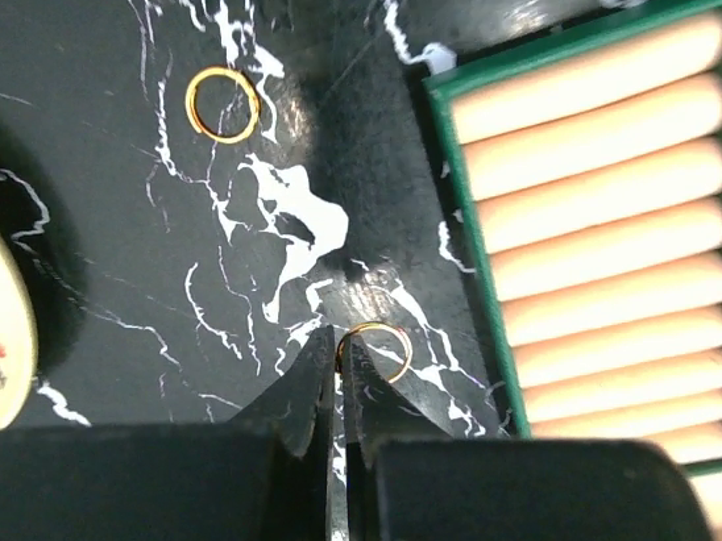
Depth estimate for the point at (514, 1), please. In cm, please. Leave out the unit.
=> 13.3
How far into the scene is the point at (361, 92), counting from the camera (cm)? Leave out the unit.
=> 14.5
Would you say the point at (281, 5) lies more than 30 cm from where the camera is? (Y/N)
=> N.
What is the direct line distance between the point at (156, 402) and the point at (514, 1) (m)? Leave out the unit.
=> 0.183
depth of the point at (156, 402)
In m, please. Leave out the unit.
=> 0.199
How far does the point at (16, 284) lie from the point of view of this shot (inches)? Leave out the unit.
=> 6.1
